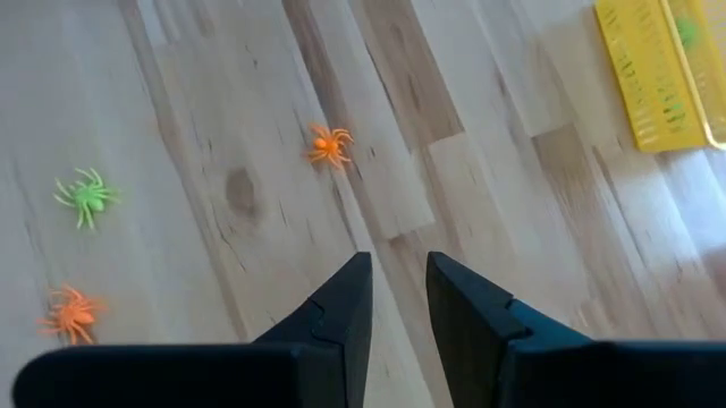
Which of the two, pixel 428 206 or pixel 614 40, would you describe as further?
pixel 614 40

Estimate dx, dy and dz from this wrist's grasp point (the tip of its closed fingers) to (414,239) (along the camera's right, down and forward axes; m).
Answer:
(0.018, 0.004, 0.127)

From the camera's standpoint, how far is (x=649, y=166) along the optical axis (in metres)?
0.272

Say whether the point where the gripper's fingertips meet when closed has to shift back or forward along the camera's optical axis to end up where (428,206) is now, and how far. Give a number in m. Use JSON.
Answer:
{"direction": "forward", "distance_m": 0.132}

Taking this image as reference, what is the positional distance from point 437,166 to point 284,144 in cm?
10.1

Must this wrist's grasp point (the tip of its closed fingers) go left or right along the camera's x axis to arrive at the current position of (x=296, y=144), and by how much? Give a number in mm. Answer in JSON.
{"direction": "left", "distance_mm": 57}

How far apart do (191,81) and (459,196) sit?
0.616 ft

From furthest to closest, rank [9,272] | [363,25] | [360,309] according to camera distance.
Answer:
1. [363,25]
2. [9,272]
3. [360,309]

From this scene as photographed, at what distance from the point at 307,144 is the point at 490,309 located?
7.33 inches

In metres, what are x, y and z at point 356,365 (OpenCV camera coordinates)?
(-0.003, 0.031, 0.071)

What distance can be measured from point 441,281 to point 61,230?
22.5 centimetres

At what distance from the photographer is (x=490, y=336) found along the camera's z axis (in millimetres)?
64

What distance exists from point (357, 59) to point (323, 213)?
0.355ft

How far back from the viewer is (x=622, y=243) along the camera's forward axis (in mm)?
258

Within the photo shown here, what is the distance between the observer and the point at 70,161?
0.213 metres

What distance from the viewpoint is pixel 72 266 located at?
0.670 feet

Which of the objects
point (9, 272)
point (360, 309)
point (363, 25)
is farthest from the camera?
point (363, 25)

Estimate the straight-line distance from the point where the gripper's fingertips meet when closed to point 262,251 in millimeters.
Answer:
135

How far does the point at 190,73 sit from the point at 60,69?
0.074 metres

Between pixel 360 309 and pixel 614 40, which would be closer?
pixel 360 309

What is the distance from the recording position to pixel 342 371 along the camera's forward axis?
5.5cm

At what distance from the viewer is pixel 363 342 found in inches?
3.12

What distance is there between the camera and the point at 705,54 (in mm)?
289

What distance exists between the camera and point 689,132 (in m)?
0.227

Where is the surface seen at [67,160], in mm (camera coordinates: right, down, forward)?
(-177, -26, 212)

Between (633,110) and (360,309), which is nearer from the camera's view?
(360,309)

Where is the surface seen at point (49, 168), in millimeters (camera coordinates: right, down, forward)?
(-185, -21, 210)
